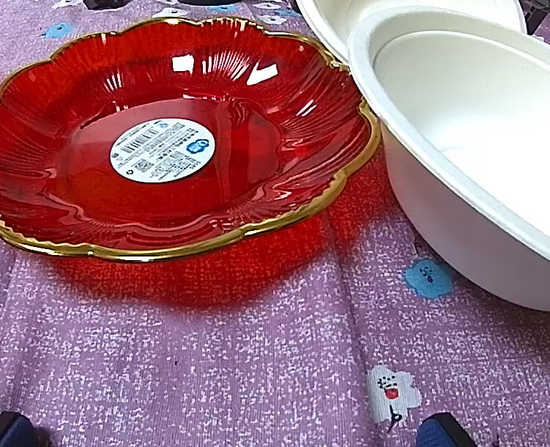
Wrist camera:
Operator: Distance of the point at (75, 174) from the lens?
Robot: Approximately 16.7 centimetres.
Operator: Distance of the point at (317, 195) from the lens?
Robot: Approximately 13.0 centimetres.
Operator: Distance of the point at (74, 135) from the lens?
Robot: Approximately 18.6 centimetres.
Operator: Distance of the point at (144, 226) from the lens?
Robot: Approximately 14.4 centimetres.
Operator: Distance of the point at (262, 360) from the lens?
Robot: Approximately 12.0 centimetres.
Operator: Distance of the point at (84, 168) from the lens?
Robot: Approximately 17.1 centimetres.
